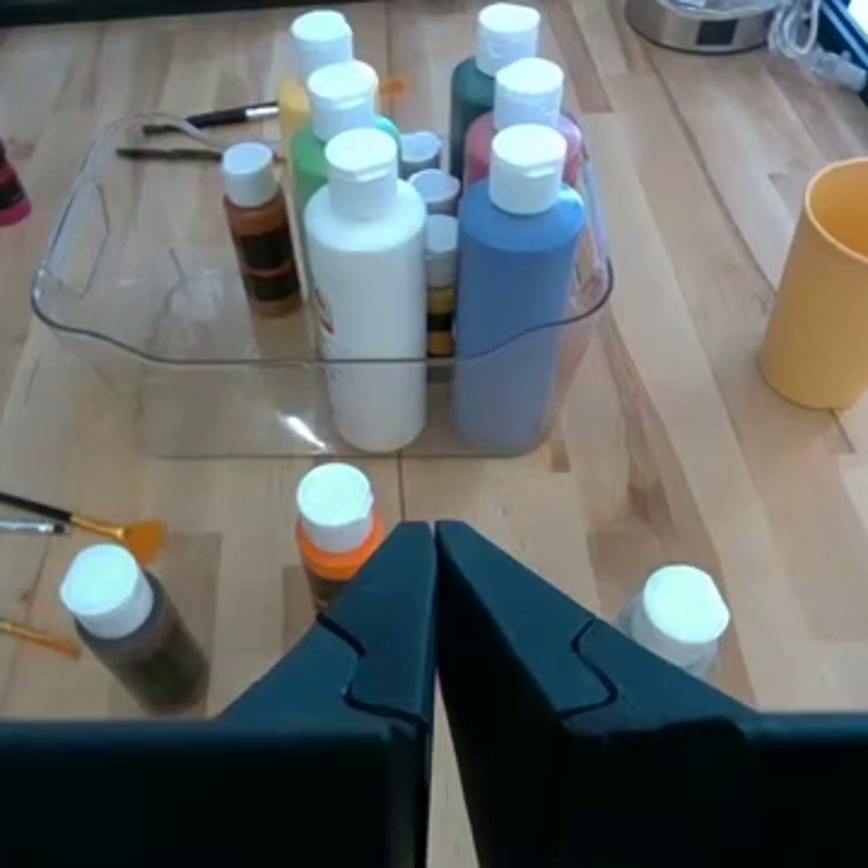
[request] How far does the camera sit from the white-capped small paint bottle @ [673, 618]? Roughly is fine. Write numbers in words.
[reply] Two hundred forty-three millimetres
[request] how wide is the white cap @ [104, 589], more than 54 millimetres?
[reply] No
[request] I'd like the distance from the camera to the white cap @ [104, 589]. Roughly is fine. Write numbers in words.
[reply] Two hundred sixty-one millimetres
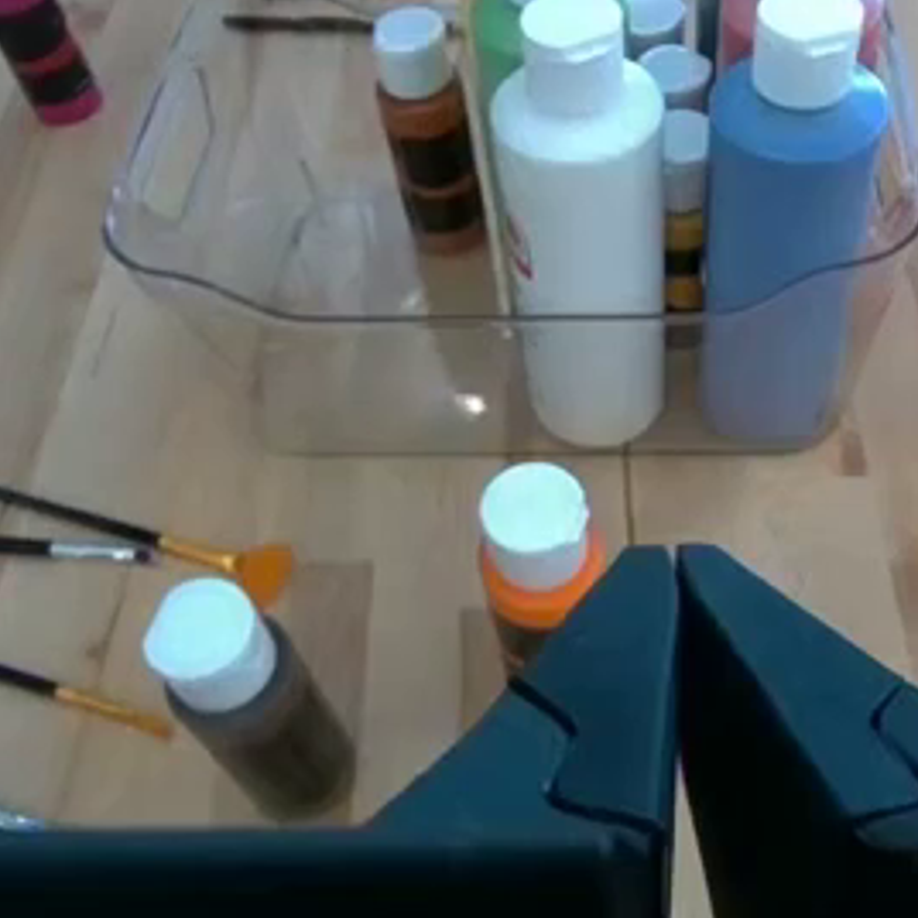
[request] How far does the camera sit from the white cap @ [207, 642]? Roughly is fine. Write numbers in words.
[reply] Two hundred sixty-one millimetres
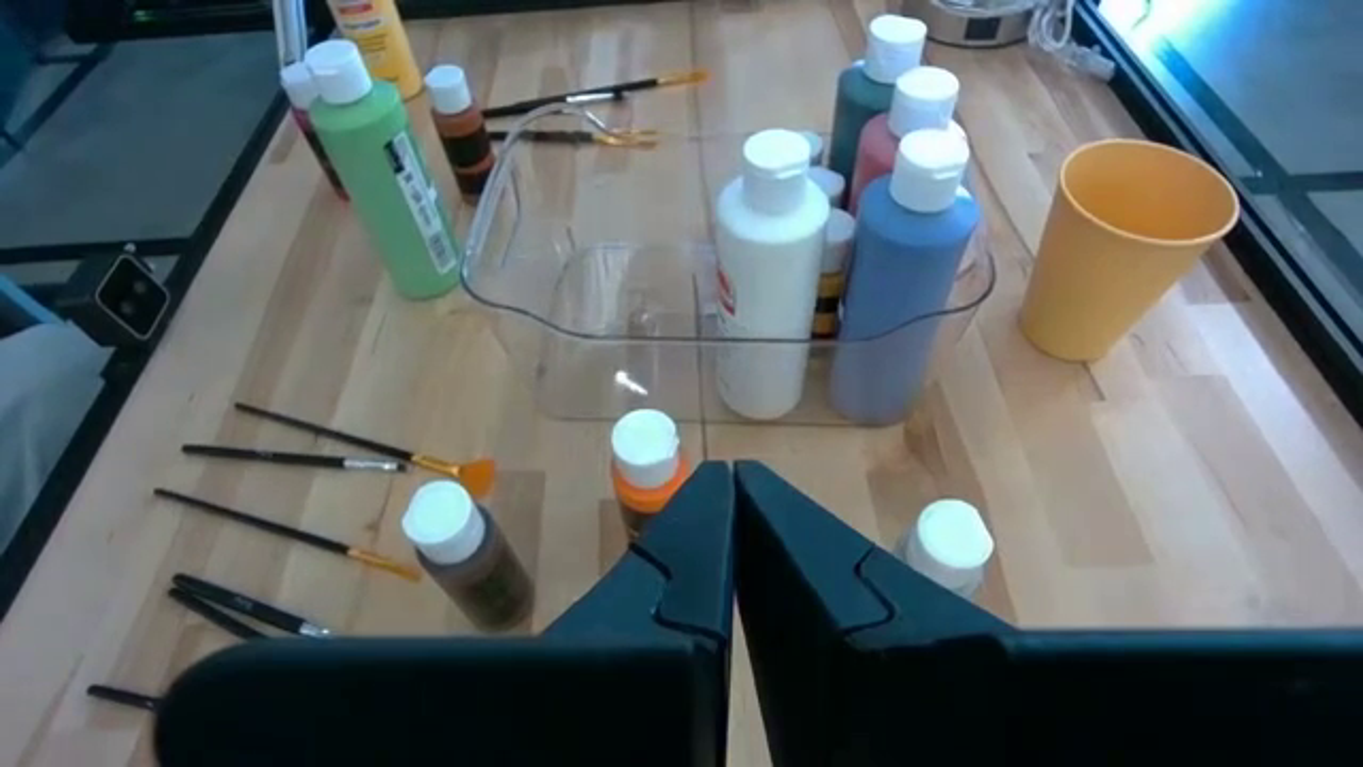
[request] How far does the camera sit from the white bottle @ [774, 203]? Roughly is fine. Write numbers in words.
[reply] Two hundred eighty millimetres
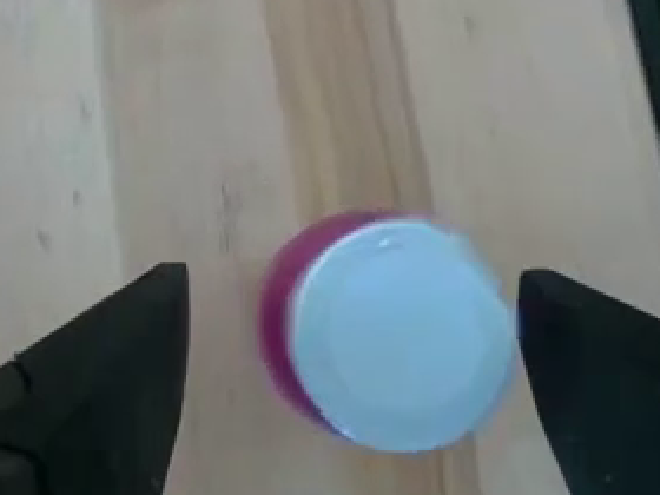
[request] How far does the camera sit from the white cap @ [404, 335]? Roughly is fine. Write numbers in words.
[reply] Ninety millimetres
